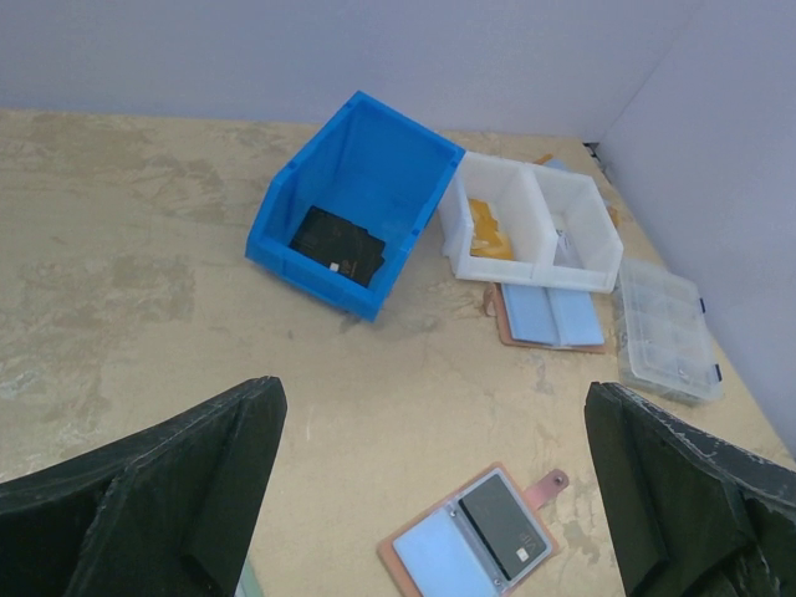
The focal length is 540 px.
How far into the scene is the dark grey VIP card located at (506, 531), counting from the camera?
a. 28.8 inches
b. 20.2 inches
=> b. 20.2 inches
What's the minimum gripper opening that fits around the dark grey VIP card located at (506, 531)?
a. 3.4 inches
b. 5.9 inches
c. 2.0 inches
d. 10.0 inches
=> c. 2.0 inches
